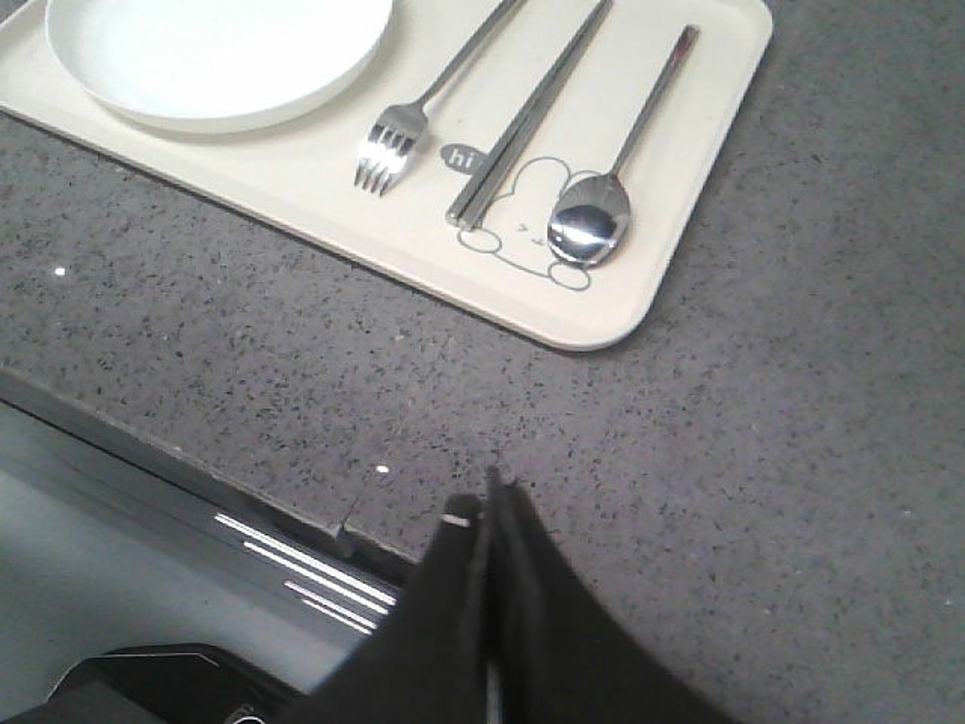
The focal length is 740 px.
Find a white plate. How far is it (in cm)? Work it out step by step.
Location: (199, 67)
Edges: (65, 66), (364, 66)
Size in the image = 364 - 65 = 299 px
True size ≈ 15.5 cm
Distance from the camera = focal length * true size / size in the image = 740 * 15.5 / 299 = 38.4 cm
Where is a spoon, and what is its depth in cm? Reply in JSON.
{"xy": [588, 227], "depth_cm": 35.2}
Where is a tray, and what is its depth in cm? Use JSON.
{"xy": [282, 174], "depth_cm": 37.0}
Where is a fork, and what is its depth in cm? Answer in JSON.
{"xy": [397, 131], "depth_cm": 37.0}
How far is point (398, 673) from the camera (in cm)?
6.8
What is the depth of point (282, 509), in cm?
29.0
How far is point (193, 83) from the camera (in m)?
0.39
